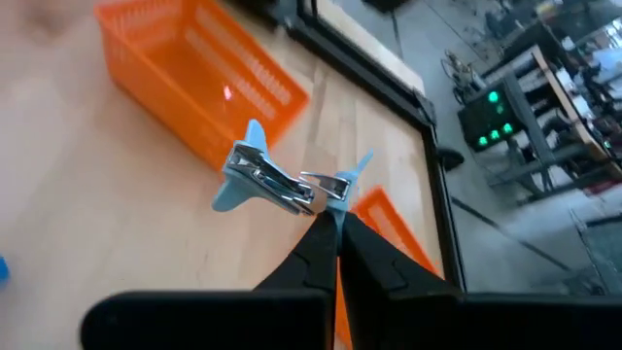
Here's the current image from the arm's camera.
Which is nearer to us in this shot, the pale-blue winged metal staple remover at (267, 180) or the surface at (205, 82)?
A) the pale-blue winged metal staple remover at (267, 180)
B) the surface at (205, 82)
A) the pale-blue winged metal staple remover at (267, 180)
At what distance from the camera does the surface at (423, 40) appear?
A) 3422mm
B) 15390mm
C) 32639mm
D) 7257mm
A) 3422mm
How far away does the surface at (153, 238) sit from the point where this was shot?
A) 479mm
B) 225mm
C) 2177mm
D) 1021mm
B) 225mm
Check whether the surface at (74, 213) lies at a greater depth than the surface at (569, 282).
A) No
B) Yes
A) No
From the camera, how far is the surface at (186, 244)?
A) 130mm
B) 237mm
B) 237mm
